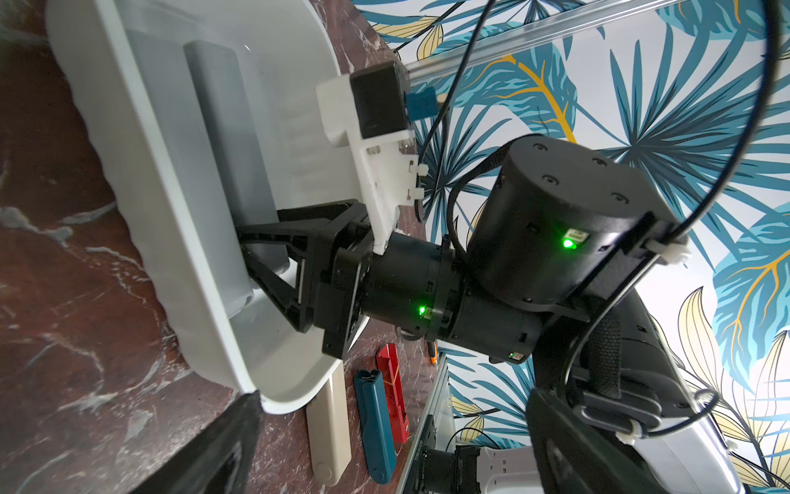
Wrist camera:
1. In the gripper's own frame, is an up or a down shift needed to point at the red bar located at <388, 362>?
down
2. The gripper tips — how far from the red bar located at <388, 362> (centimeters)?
32.3 centimeters
